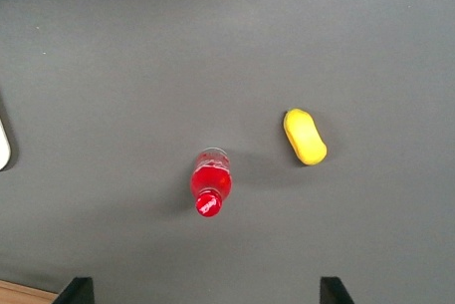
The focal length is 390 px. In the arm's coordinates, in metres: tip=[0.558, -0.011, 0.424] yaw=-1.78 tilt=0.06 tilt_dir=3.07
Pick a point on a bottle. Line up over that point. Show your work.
Bottle: at (212, 174)
Spot straight below the gripper: (218, 134)
Gap right in the picture ≈ -0.006 m
Gap up in the picture ≈ -0.032 m
Picture right, in the arm's axes = (cos(yaw), sin(yaw)) = (cos(-1.78), sin(-1.78)) = (-0.208, -0.978)
Picture up, in the arm's axes = (-sin(yaw), cos(yaw)) = (0.978, -0.208)
Move = gap right × picture right + gap up × picture up = -0.006 × (-0.208, -0.978) + (-0.032) × (0.978, -0.208) = (-0.030, 0.013) m
Goal = tip + move = (0.558, -0.011) + (-0.030, 0.013) = (0.528, 0.002) m
Distance to move = √((-0.030)² + 0.013²) = 0.033 m
Lined up to begin with (within 0.02 m)? 0.033 ≥ 0.02, so no
